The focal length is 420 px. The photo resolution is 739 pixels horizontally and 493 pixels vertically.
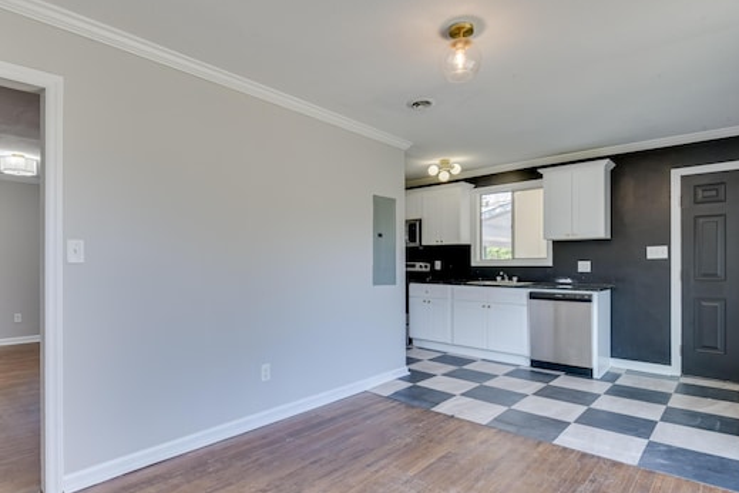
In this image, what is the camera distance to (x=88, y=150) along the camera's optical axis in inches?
84.9

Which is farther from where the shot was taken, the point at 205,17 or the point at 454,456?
the point at 454,456

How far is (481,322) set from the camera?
4.96 m

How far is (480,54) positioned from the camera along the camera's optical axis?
2.45 m

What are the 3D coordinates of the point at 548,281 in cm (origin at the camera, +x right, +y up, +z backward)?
(213, -42, -520)

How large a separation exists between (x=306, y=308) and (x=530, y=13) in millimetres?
2385

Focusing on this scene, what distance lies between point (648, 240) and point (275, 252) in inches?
155

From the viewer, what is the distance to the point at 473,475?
2369mm

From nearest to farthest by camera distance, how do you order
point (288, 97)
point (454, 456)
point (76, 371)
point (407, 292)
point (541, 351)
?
point (76, 371)
point (454, 456)
point (288, 97)
point (541, 351)
point (407, 292)

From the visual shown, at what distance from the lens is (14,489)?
6.71ft

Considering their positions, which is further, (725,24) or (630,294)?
(630,294)

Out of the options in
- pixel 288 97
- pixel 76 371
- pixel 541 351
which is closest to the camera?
pixel 76 371

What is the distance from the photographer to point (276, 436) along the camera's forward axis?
279 cm

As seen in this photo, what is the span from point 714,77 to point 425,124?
2.00m

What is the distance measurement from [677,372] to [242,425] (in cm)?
429

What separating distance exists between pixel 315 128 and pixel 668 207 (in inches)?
145

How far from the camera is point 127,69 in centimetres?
234

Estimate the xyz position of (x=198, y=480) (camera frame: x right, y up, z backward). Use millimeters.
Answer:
(-932, -1274, -2191)

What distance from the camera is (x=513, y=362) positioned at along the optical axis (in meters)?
4.81

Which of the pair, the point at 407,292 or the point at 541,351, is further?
the point at 407,292

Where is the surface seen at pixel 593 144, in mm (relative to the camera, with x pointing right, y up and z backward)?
(2339, 1066, -4666)

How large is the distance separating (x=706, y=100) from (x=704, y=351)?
2417mm

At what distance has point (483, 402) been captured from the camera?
11.6ft
